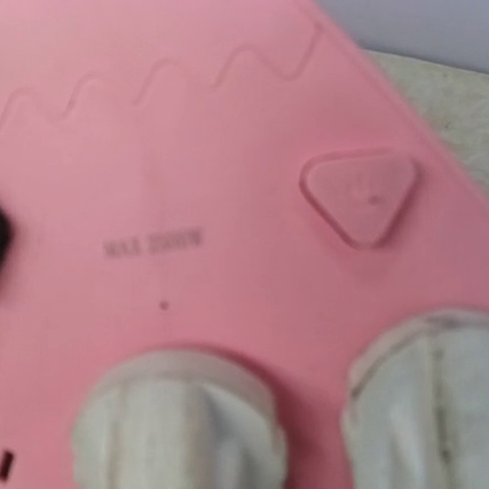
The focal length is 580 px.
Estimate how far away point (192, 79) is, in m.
0.082
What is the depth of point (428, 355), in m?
0.075
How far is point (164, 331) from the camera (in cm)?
9.1
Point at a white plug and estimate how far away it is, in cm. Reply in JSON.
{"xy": [180, 441], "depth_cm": 7.5}
